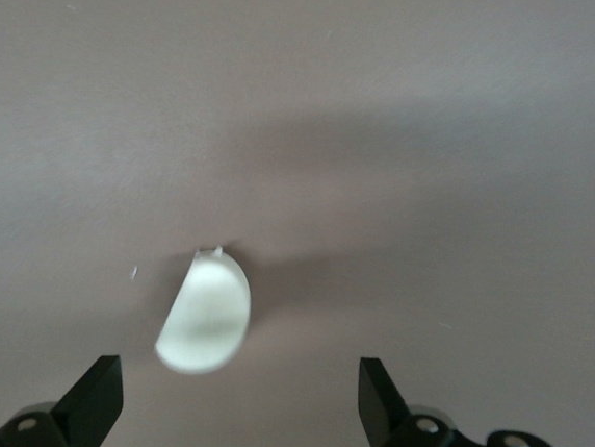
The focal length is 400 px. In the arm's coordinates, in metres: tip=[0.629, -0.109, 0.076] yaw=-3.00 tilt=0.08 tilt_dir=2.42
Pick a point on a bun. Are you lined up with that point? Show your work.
Bun: pixel (205, 318)
Going straight down, the gripper lands at: (241, 328)
Error right in the picture ≈ -0.018 m
Error up in the picture ≈ 0.007 m
Picture right, in the arm's axes = (cos(yaw), sin(yaw)) = (cos(-3.00), sin(-3.00)) = (-0.990, -0.141)
Picture up, in the arm's axes = (-sin(yaw), cos(yaw)) = (0.141, -0.990)
Move = error right · picture right + error up · picture up = -0.018 · (-0.990, -0.141) + 0.007 · (0.141, -0.990) = (0.019, -0.004) m
Goal = tip + move = (0.629, -0.109) + (0.019, -0.004) = (0.648, -0.113) m
Distance to move = √(0.019² + (-0.004)²) = 0.019 m
Lined up (within 0.02 m)? 0.019 < 0.02, so yes
